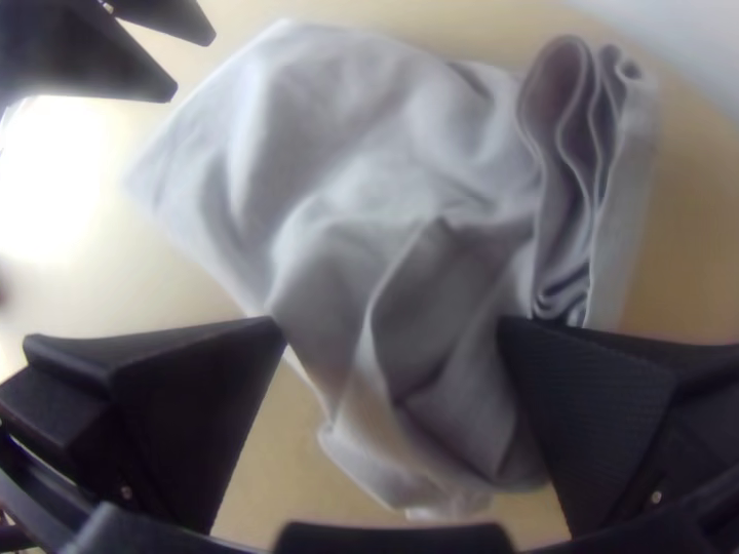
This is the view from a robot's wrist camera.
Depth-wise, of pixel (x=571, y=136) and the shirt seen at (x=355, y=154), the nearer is pixel (x=571, y=136).
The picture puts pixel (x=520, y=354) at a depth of 92 millimetres.
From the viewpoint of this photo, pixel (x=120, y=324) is 212 millimetres away.
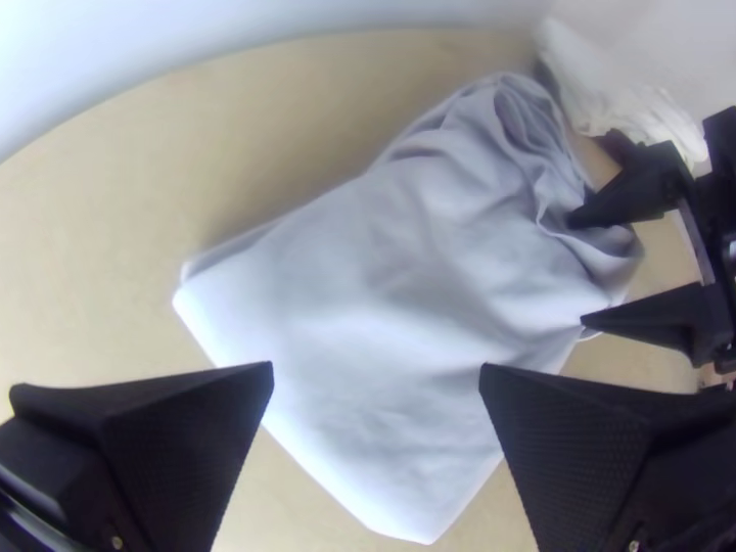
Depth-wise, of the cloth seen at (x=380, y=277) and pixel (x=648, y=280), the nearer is the cloth seen at (x=380, y=277).
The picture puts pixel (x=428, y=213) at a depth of 198 millimetres.
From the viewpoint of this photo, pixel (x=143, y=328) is 168 millimetres away.
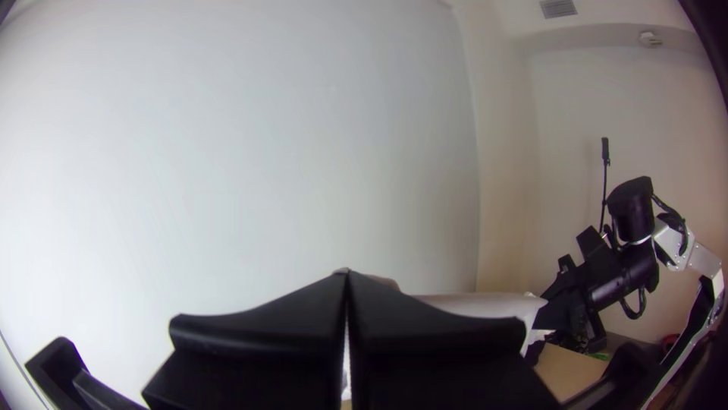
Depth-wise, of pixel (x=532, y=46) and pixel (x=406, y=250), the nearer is pixel (x=406, y=250).
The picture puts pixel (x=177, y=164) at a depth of 431 millimetres.
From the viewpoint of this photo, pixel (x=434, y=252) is 855 millimetres away.
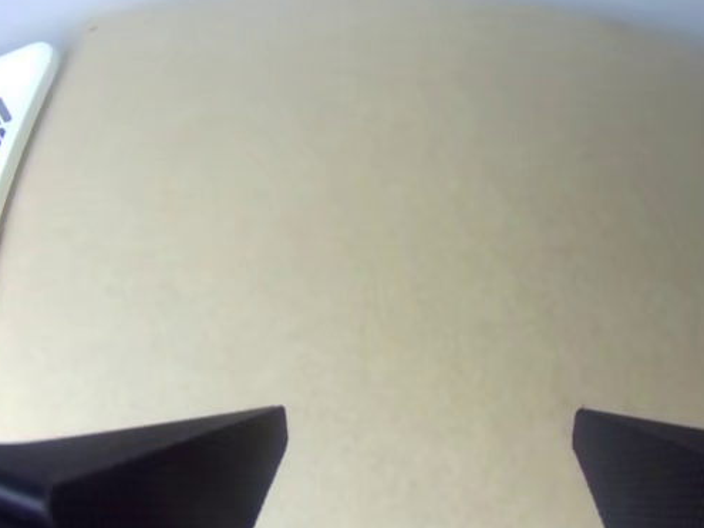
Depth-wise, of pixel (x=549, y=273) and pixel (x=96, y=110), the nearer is pixel (x=549, y=273).
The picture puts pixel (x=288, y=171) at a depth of 338 millimetres.
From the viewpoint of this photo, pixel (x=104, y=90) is 380 millimetres away.
